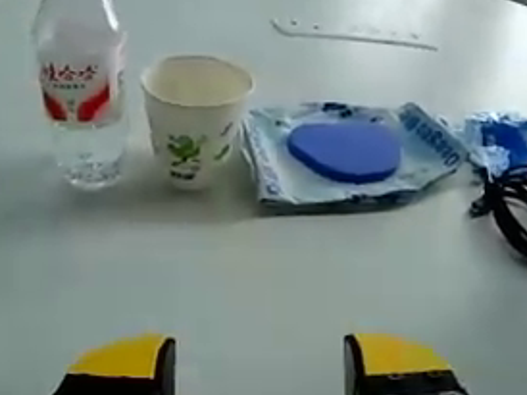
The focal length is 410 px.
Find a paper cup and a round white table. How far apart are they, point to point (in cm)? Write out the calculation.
Paper cup: at (193, 114), depth ≈ 24.2 cm
Round white table: at (208, 280), depth ≈ 24.0 cm
Offset in the image plane ≈ 10.1 cm
Depth offset = 24.2 - 24.0 = 0.2 cm
Total distance = √(offset in the image plane² + depth offset²) = √(10.1² + 0.2²) = 10.1 cm
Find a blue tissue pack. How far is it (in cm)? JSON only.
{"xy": [506, 137], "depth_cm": 41.0}
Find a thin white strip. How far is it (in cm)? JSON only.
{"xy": [356, 33], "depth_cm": 59.4}
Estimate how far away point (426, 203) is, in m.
0.328
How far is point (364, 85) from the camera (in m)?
0.469
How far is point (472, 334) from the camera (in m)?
0.233
